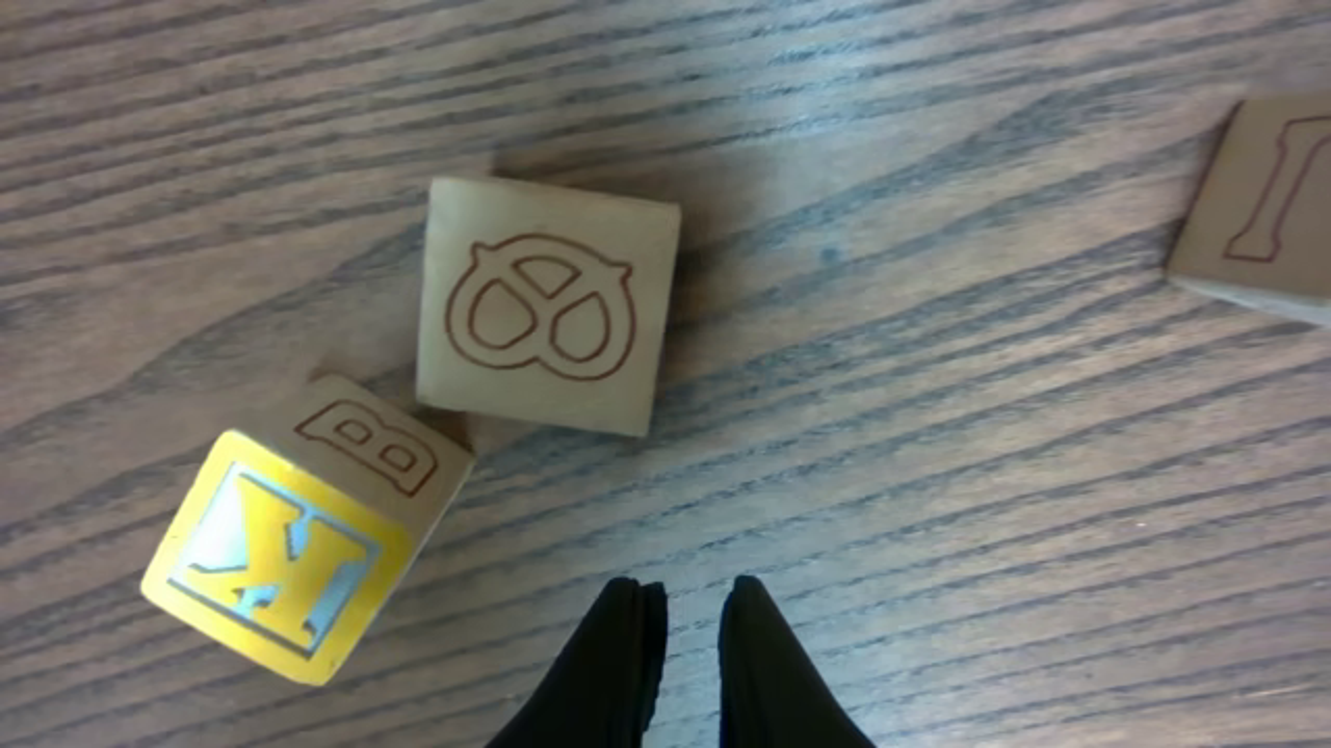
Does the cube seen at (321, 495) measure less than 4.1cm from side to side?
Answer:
Yes.
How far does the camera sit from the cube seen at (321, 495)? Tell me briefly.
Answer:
Close to 9.0cm.
